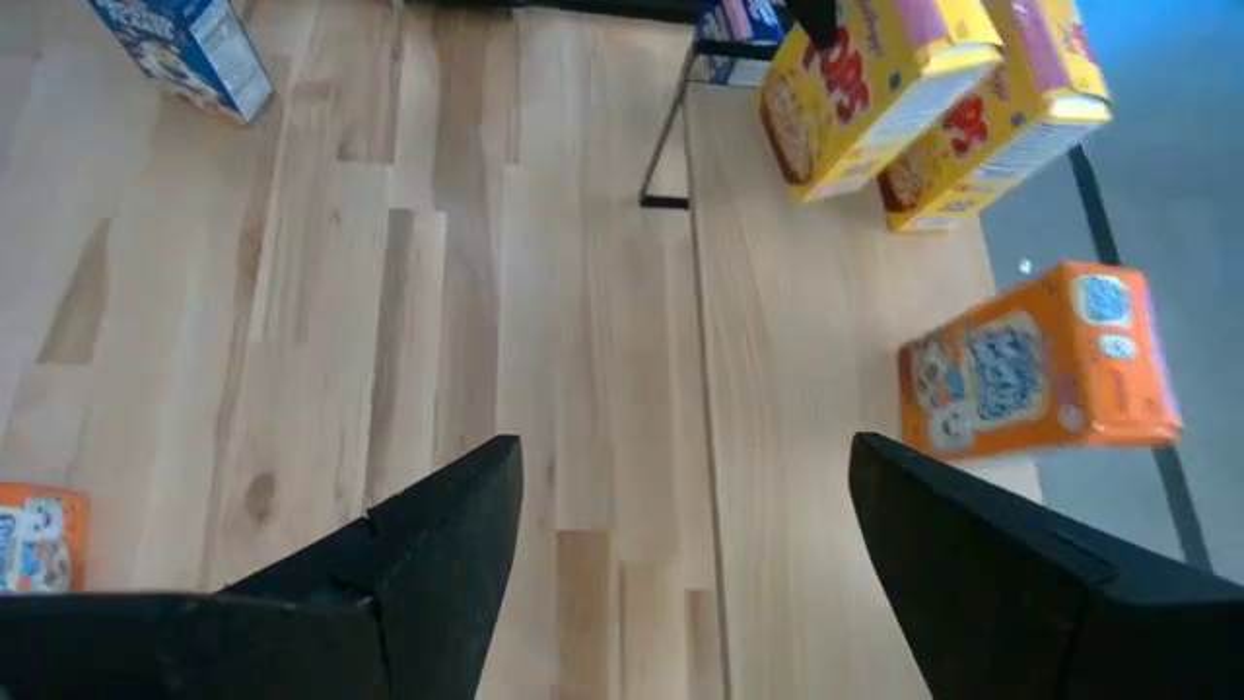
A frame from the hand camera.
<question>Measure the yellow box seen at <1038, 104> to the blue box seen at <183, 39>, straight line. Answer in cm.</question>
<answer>approx 50.8 cm</answer>
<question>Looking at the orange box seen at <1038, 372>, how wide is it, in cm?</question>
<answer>The orange box seen at <1038, 372>: about 7.1 cm.</answer>
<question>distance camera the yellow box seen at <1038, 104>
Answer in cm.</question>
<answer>Maybe 28.9 cm.</answer>
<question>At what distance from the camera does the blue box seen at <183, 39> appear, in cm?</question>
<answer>Estimated at 41.1 cm.</answer>
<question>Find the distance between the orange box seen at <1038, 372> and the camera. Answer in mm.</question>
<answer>Its depth is about 266 mm.</answer>
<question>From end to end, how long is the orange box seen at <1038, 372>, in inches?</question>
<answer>Looks like 5.0 in.</answer>
